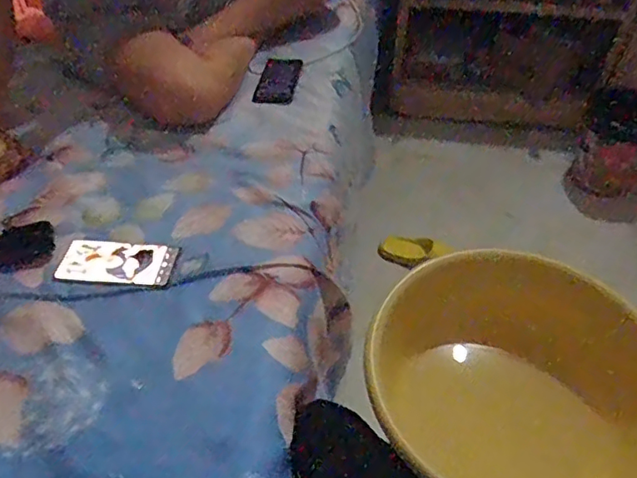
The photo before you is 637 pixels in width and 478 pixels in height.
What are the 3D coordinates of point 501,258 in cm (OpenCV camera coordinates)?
(25.0, 2.7, 74.9)

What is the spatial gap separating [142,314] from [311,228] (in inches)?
10.98

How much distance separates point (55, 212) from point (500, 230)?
1.185 metres

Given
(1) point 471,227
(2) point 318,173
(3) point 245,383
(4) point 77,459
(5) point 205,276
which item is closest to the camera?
(4) point 77,459

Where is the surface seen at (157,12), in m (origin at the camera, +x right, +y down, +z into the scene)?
(-0.311, -0.438, 1.062)

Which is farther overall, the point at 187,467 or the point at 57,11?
the point at 57,11

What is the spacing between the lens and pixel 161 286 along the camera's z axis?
73.8 centimetres

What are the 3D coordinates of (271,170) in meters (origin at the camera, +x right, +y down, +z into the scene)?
(-0.078, -0.115, 0.917)

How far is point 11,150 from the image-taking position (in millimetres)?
931

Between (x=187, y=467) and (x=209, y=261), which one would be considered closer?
(x=187, y=467)

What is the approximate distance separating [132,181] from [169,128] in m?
0.159

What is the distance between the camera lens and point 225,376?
653mm

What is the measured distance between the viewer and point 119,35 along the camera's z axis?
107.8 cm

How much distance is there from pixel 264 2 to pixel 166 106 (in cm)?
33.2

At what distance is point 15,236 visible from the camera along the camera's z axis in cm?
80.6

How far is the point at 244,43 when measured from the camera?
46.90 inches

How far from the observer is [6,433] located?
590 mm

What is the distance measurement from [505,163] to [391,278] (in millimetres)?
448

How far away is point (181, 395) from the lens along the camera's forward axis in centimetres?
63.6

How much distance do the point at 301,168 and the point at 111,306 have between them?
0.377 meters

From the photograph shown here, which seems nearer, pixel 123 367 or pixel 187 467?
pixel 187 467

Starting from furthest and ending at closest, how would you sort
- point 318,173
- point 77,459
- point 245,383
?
point 318,173
point 245,383
point 77,459

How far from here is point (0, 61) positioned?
102.8cm
